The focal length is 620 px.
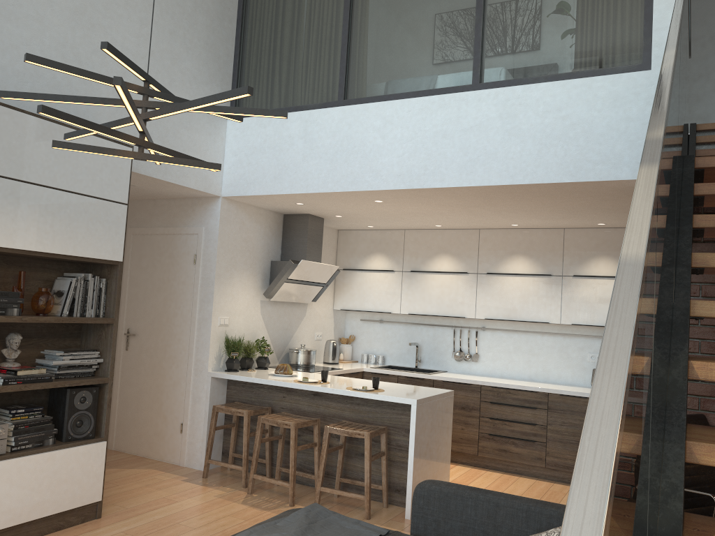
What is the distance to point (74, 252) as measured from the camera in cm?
383

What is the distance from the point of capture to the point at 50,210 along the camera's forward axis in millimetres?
3687

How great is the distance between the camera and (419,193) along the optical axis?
15.8 ft

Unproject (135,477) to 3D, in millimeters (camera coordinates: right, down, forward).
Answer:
(-1805, 1703, 5026)

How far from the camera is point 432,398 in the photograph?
475 centimetres

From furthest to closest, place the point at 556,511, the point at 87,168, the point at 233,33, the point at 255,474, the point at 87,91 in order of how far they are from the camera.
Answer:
the point at 233,33, the point at 255,474, the point at 87,91, the point at 87,168, the point at 556,511

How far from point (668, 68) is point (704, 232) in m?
1.44

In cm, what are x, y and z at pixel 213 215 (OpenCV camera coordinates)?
(-129, -47, 555)

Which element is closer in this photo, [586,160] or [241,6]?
[586,160]

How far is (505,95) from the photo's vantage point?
4.36 m

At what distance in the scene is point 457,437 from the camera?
20.2 ft

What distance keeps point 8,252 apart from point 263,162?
7.65 ft

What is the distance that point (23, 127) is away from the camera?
11.6 ft

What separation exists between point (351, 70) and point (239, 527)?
3.53 meters

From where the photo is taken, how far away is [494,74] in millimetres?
4460

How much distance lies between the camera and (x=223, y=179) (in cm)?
553

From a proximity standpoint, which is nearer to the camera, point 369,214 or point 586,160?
point 586,160

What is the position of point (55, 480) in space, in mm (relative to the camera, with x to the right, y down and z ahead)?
(-1831, 1289, 3754)

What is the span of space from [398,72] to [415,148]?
2.18 feet

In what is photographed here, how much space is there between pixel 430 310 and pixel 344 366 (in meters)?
1.11

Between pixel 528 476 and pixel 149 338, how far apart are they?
379 cm

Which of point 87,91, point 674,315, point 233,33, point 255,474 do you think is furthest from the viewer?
point 233,33

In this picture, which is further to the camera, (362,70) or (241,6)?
(241,6)
